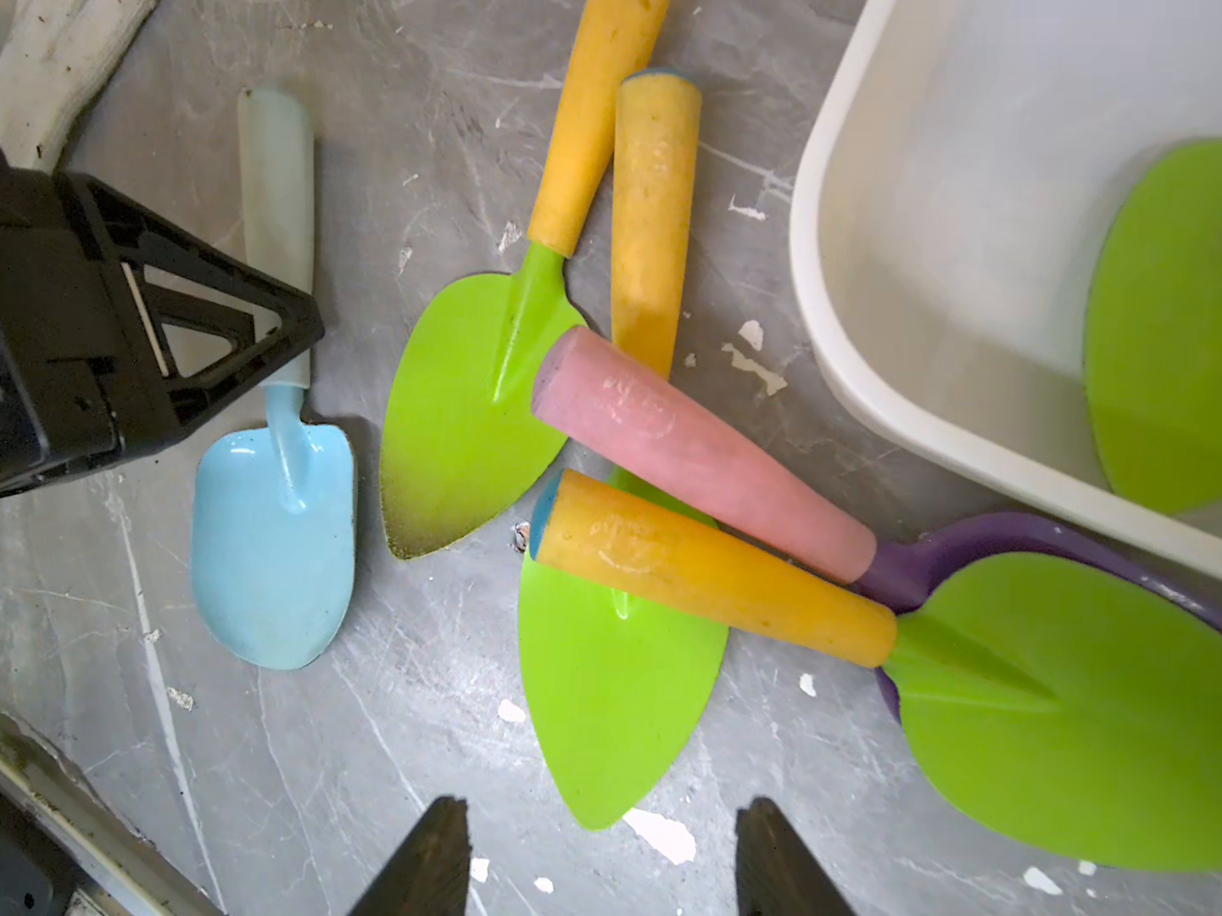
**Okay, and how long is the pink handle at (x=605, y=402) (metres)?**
0.103 meters

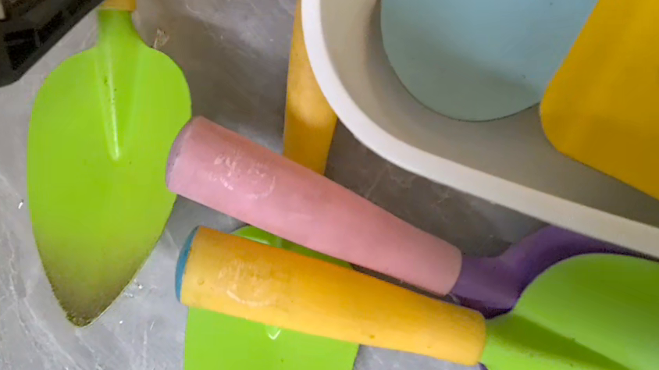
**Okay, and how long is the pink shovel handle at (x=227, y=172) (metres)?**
0.102 meters

